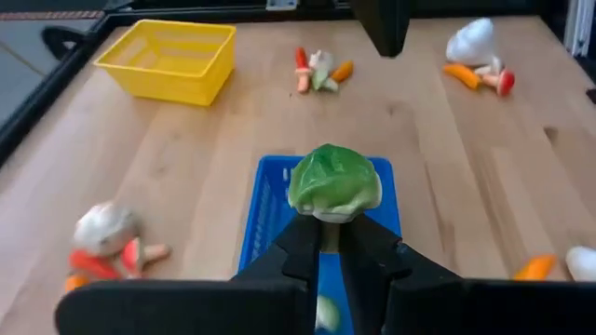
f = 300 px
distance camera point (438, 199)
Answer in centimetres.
29.5 centimetres
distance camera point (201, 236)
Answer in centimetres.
28.7 centimetres
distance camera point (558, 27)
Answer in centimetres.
44.4 centimetres
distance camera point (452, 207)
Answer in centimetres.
28.8 centimetres
